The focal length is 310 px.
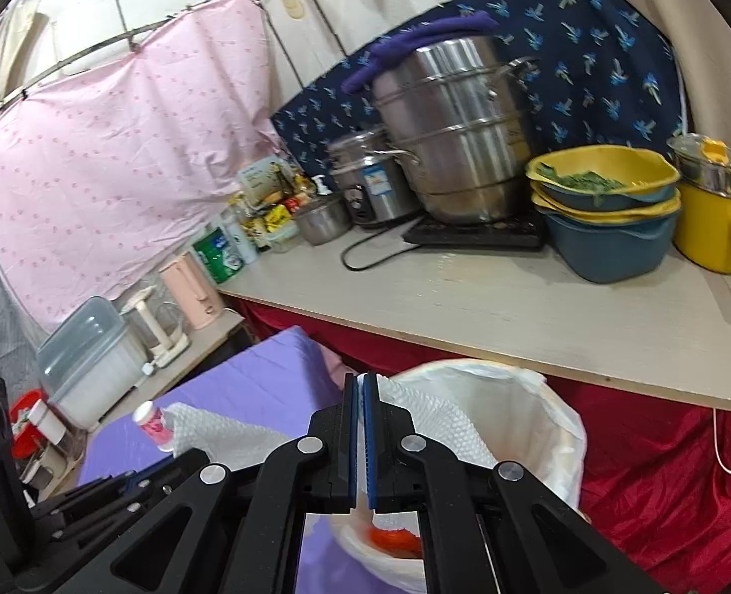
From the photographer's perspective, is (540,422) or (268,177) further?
(268,177)

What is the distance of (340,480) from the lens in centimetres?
6.8

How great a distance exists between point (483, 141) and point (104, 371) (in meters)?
1.09

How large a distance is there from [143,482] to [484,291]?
43.7 cm

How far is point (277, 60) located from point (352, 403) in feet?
4.84

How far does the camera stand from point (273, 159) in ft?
4.11

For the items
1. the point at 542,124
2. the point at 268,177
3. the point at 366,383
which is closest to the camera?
the point at 366,383

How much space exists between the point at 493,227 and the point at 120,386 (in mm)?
1069

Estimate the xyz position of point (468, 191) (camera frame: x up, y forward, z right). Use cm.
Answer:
(17.4, 47.0, 16.8)

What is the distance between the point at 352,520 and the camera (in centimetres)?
23.9

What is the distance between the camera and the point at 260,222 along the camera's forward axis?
44.35 inches

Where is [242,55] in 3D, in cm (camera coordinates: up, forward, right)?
(101.6, 93.6, -50.5)

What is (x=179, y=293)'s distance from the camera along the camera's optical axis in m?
0.89

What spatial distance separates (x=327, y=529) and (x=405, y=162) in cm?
55.2

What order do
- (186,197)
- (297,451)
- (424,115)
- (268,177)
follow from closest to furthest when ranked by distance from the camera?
(297,451) → (424,115) → (186,197) → (268,177)

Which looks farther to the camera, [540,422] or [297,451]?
[540,422]

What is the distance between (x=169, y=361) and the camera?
0.81 metres

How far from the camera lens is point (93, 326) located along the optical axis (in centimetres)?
68.8

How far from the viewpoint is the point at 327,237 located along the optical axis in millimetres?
911

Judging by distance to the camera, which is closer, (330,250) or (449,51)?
(449,51)

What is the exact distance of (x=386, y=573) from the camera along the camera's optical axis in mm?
178

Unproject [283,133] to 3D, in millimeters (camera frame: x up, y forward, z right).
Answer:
(718, 1200, -353)

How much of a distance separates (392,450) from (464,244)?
1.630 feet
